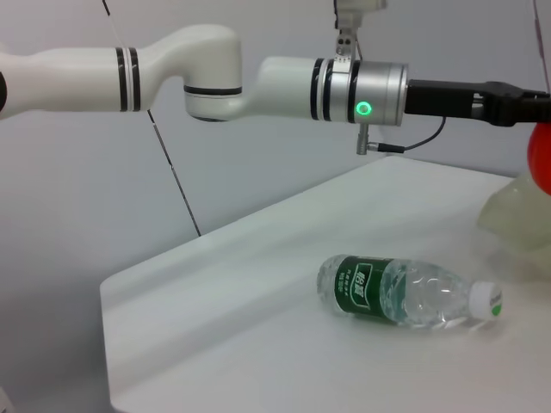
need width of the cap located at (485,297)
0.027 m.
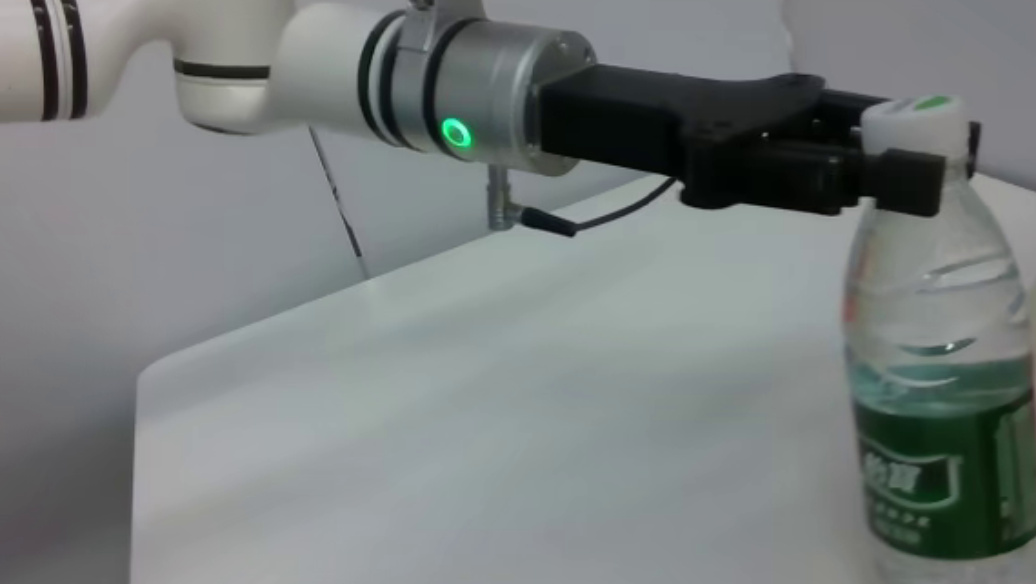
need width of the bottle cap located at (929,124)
0.018 m.
